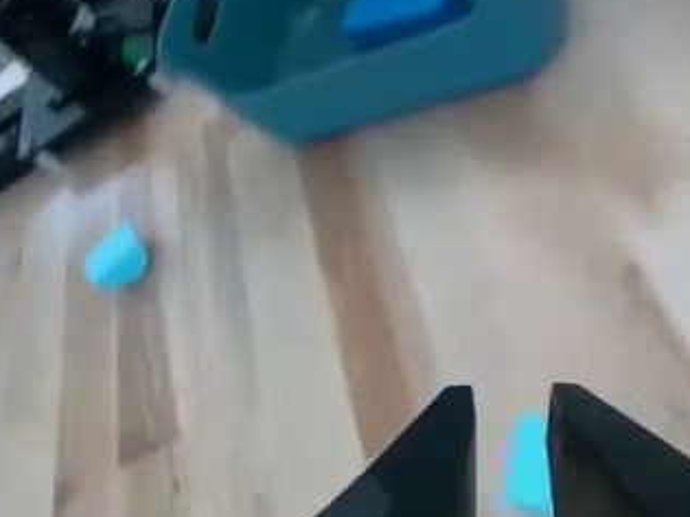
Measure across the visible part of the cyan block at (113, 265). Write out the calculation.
Real size ≈ 3.7 cm
Opposite edges: (93, 284), (142, 240)
Apparent size = sqrt((142 - 93)^2 + (284 - 240)^2) = 66 px
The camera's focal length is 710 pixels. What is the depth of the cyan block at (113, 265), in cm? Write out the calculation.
Depth = focal length * real size / apparent size = 710 * 3.7 / 66 = 39.8 cm
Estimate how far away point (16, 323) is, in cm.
44.6
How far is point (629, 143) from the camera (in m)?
0.300
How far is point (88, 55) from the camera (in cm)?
48.1
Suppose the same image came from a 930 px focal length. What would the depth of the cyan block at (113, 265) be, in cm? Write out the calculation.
Depth = focal length * real size / apparent size = 930 * 3.7 / 66 = 52.1 cm
